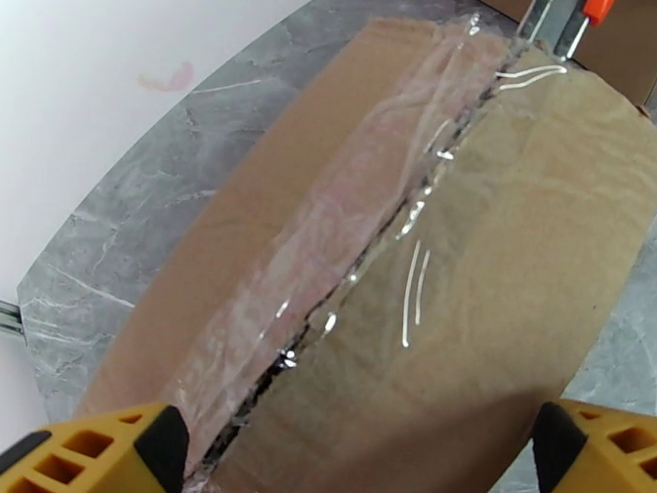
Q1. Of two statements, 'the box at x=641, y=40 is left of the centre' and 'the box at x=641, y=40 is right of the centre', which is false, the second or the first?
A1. the first

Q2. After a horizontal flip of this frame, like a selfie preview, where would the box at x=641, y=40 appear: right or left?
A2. left

